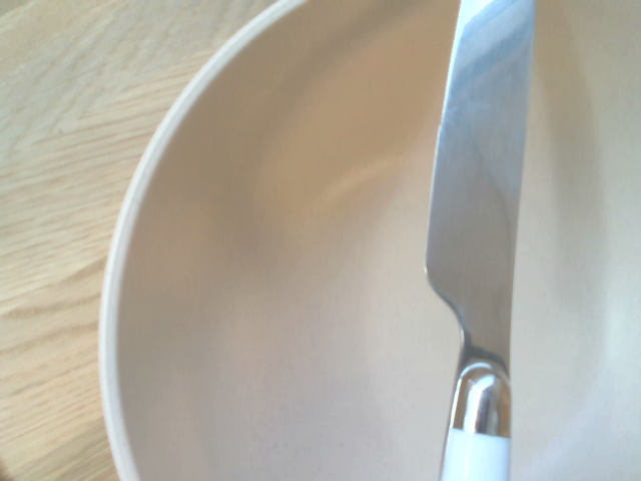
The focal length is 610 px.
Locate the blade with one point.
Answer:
[480,190]

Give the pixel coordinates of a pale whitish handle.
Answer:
(477, 456)

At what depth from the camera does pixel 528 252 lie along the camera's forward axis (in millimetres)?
194

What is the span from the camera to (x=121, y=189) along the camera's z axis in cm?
20.9
